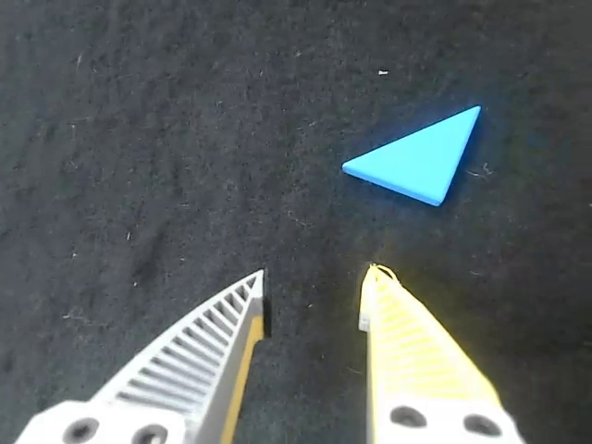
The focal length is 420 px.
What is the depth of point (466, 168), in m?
0.14
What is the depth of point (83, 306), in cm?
16.1
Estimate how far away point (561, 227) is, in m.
0.13
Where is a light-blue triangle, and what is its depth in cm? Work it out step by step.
Position in the image: (416, 160)
Opposite edges: (409, 134), (439, 204)
Span in pixels = √((439 - 409)² + (204 - 134)²) = 76 px
Real span ≈ 2.5 cm
Depth = focal length × real span / span in pixels = 420 × 2.5 / 76 = 13.8 cm
